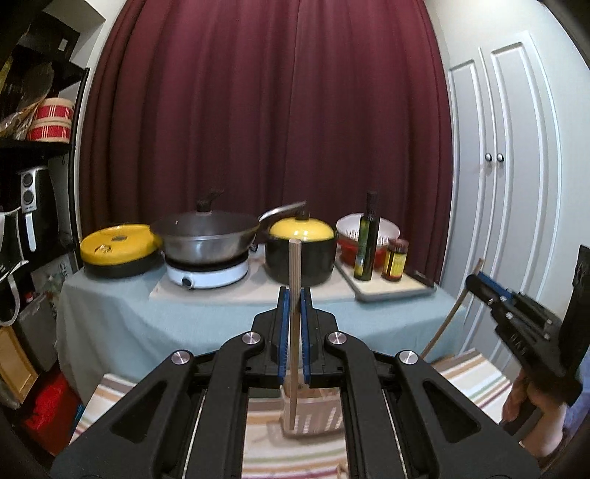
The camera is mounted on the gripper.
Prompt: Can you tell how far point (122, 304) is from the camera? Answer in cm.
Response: Around 43.6 centimeters.

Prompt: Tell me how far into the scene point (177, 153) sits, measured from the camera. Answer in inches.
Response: Around 32.3 inches.

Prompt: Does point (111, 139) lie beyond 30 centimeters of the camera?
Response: Yep.

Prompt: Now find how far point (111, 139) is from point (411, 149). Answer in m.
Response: Around 1.386 meters.

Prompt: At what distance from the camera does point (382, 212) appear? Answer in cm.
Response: Around 100.5 centimeters.

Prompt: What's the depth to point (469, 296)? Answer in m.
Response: Around 0.820 meters.

